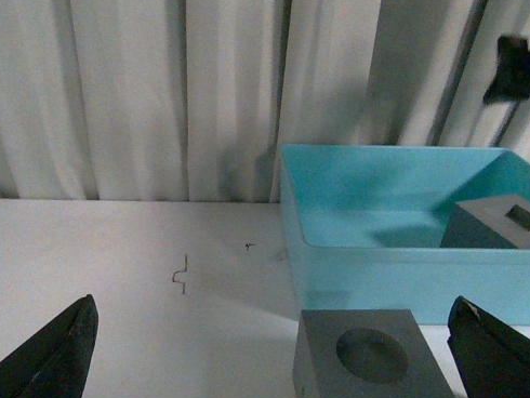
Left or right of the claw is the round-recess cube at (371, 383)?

right

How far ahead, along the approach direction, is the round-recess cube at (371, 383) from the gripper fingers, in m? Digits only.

0.112

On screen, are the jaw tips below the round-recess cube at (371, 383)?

no

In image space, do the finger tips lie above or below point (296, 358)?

above

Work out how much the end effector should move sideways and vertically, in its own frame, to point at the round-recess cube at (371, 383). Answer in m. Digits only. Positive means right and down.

(0.089, 0.173)

